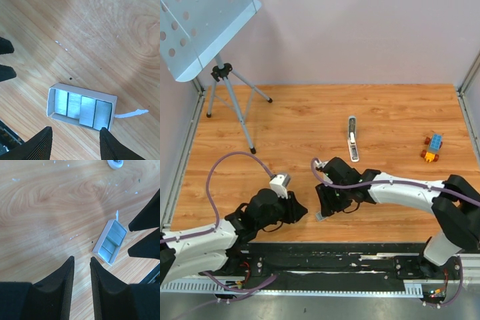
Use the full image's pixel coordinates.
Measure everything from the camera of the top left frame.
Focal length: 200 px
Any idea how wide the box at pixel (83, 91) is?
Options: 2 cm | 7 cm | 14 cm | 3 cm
3 cm
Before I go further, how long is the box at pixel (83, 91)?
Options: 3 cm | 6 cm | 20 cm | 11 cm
6 cm
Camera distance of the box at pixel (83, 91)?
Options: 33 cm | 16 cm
16 cm
